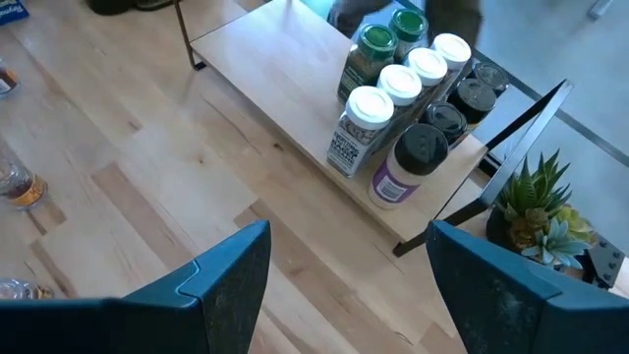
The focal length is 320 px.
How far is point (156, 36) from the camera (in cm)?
50.0
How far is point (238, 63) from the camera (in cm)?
44.0
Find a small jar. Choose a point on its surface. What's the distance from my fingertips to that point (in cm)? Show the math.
Where the fingertips would meet: pixel (351, 232), depth ≈ 10.9 cm
Small jar: pixel (366, 117), depth ≈ 29.6 cm
Ahead = object depth − fingertip depth = 29.6 − 10.9 = 18.7 cm
Right of the fingertips ≈ 3.2 cm
Down from the fingertips ≈ -7.5 cm
Straight-line distance = √(ahead² + right² + down²) = √(18.7² + 3.2² + (-7.5)²) = 20.4 cm
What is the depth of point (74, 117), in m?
0.416
